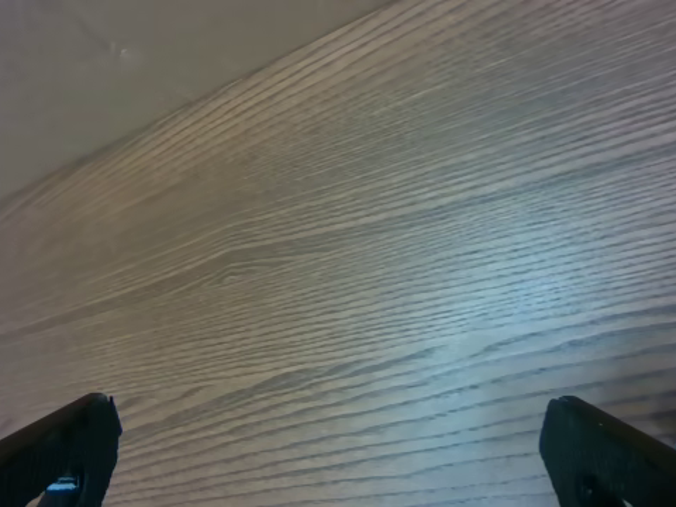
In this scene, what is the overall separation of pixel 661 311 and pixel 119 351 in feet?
1.340

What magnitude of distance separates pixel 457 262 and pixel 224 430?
214mm

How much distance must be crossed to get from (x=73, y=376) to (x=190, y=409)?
15.0 cm

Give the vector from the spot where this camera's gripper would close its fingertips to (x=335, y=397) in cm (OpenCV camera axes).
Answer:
(0.1, 6.4, 21.6)

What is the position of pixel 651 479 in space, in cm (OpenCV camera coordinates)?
(4.5, 3.2, 6.6)

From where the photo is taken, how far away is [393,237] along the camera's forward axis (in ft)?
1.024

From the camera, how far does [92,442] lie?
84mm

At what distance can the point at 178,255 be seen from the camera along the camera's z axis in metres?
0.396

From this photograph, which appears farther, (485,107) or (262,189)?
(262,189)

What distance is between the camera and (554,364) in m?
0.257

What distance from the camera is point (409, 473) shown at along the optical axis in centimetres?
28.2

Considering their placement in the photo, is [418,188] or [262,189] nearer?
[418,188]

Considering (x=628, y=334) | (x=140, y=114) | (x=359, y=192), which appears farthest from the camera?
(x=140, y=114)

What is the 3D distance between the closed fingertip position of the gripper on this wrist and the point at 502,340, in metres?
0.203

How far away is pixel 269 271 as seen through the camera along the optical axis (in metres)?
0.352

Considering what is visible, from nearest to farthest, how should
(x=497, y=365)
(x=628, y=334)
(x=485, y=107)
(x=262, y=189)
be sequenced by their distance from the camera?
1. (x=628, y=334)
2. (x=497, y=365)
3. (x=485, y=107)
4. (x=262, y=189)

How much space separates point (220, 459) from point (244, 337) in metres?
0.093

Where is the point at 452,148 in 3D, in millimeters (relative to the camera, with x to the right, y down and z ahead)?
(76, -70, 304)

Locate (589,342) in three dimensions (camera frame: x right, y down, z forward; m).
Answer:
(0.138, 0.049, 0.252)

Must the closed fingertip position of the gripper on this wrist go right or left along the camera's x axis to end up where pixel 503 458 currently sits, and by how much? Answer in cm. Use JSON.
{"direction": "right", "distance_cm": 9.6}

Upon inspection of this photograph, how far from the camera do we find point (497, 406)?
0.874ft

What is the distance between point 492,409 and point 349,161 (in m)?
0.191

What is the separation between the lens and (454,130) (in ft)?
1.002

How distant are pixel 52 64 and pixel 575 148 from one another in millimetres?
382

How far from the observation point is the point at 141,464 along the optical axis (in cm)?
37.6

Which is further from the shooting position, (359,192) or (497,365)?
(359,192)

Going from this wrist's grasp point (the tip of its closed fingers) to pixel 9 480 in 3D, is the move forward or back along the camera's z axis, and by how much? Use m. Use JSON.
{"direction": "back", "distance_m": 0.032}
